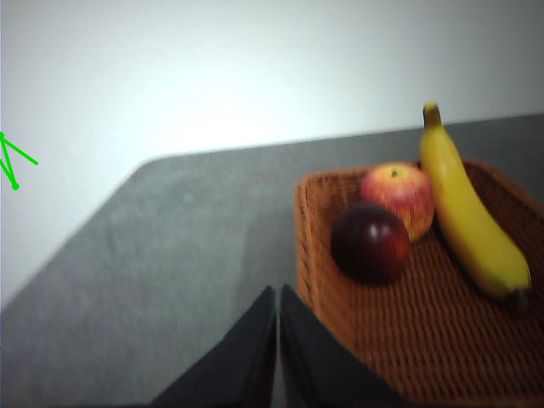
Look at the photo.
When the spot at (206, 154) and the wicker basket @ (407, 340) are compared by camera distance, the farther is the spot at (206, 154).
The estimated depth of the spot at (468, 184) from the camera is 0.356m.
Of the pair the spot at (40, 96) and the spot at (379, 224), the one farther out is the spot at (40, 96).
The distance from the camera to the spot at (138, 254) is 0.429m.
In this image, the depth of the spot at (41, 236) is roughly 0.786m.
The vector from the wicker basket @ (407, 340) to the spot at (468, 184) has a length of 0.166m.
